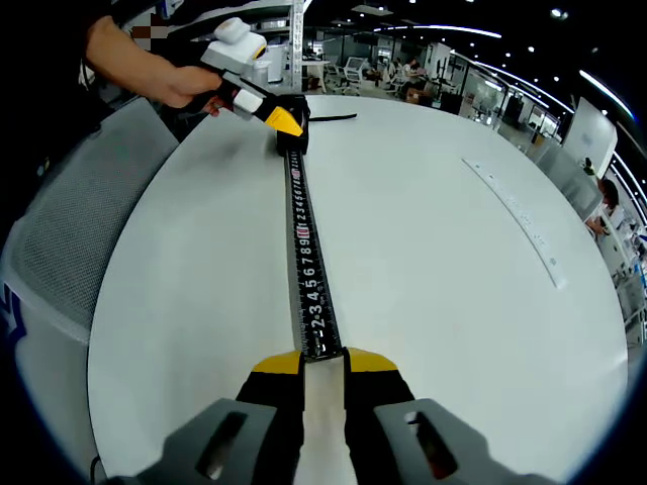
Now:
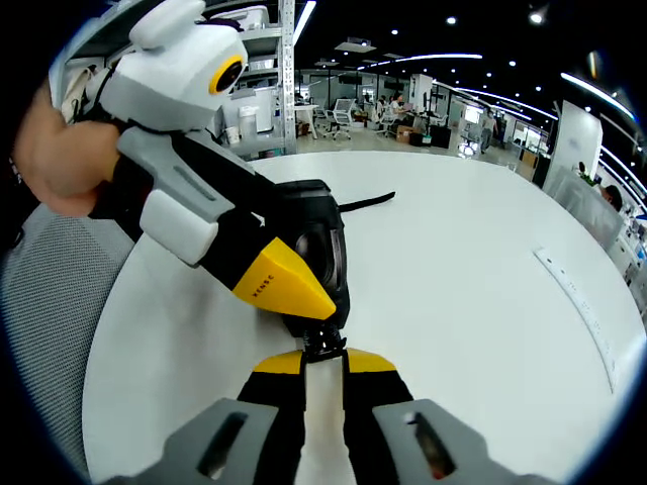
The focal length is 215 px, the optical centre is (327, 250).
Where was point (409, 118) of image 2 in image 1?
[421, 82]
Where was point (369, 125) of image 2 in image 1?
[380, 85]
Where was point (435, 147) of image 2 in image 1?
[443, 111]
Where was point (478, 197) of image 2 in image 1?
[430, 129]
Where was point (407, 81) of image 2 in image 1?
[425, 47]
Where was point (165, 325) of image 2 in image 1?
[210, 163]
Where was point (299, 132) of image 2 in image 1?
[309, 86]
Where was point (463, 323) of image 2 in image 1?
[373, 164]
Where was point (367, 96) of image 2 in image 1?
[381, 57]
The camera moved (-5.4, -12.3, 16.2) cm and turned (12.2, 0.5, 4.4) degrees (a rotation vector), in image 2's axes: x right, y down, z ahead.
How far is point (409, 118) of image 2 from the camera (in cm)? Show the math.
In image 1: (421, 82)
Lens distortion: too large to triangulate
Depth: about 411.5 cm
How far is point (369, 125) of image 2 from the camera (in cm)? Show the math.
In image 1: (380, 85)
Lens distortion: too large to triangulate
Depth: about 471.7 cm
